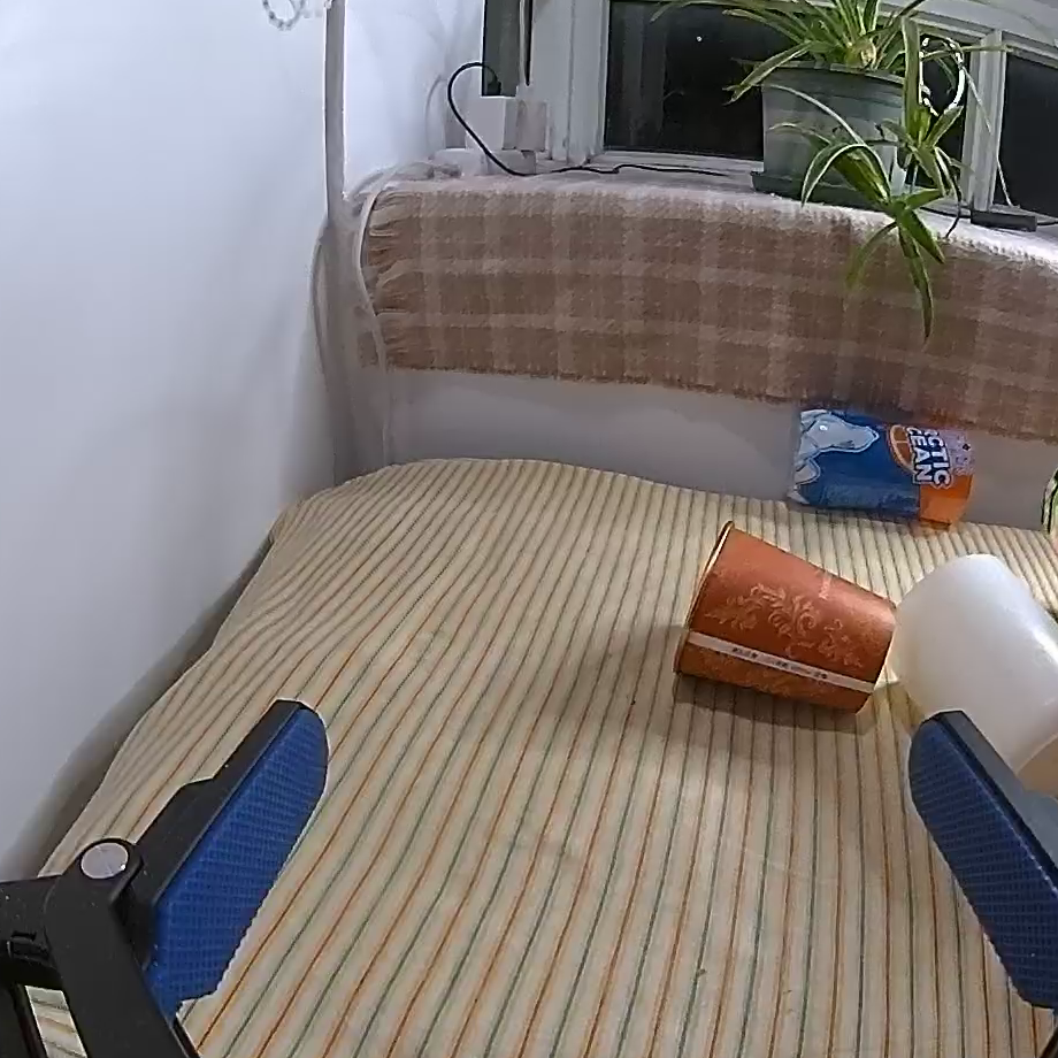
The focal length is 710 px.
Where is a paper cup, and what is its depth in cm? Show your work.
Location: (783, 628)
Opposite edges: (770, 694), (808, 563)
Span in pixels = √((808 - 770)² + (694 - 563)²) = 136 px
True span ≈ 5.7 cm
Distance = focal length · true span / span in pixels = 710 · 5.7 / 136 = 29.8 cm
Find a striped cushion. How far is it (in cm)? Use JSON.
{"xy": [598, 934], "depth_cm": 20.7}
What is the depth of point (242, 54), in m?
0.314
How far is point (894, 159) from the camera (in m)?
0.382
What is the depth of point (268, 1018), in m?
0.162
